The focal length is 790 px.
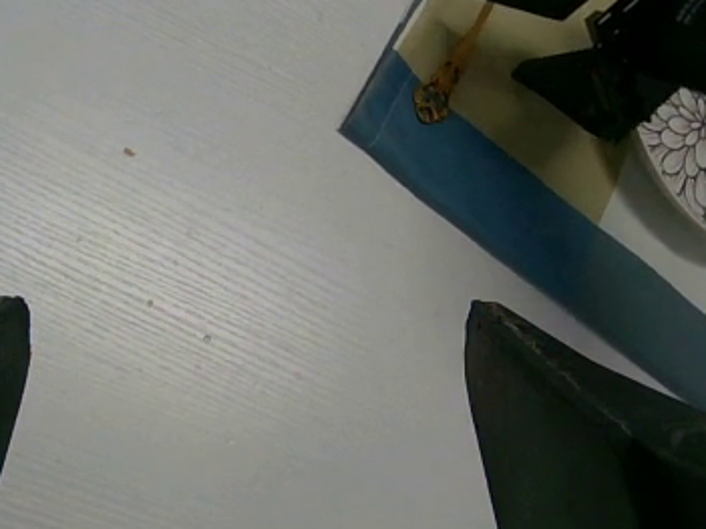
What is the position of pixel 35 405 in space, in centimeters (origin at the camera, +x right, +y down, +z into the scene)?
(-14.8, 6.6, 35.8)

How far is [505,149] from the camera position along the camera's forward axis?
0.517 m

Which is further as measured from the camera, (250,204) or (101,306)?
(250,204)

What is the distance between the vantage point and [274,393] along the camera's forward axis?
41.4 centimetres

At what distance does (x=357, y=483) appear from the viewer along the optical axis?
42.5 cm

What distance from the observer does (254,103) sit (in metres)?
0.444

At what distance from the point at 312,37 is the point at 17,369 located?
1.204ft

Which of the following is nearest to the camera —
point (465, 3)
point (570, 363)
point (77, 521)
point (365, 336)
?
point (570, 363)

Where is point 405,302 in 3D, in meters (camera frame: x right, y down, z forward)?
(0.029, 0.022, 0.462)

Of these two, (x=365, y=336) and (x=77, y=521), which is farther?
(x=365, y=336)

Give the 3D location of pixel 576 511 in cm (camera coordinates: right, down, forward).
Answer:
(2.6, 2.9, 9.8)

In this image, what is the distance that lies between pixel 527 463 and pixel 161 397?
29.9 cm

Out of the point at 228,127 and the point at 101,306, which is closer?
the point at 101,306

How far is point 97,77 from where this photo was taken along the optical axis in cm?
40.4

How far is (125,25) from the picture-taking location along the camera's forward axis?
41.8 centimetres

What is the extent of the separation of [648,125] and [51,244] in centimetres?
41.8

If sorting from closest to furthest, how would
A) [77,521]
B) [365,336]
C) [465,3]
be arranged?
[77,521], [365,336], [465,3]

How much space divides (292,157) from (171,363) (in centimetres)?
13.6

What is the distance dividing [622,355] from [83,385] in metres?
0.338

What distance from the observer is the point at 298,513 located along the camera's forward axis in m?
0.407

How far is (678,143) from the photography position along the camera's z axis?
585 millimetres

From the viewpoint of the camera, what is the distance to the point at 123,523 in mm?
367

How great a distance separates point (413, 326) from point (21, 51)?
0.262 metres
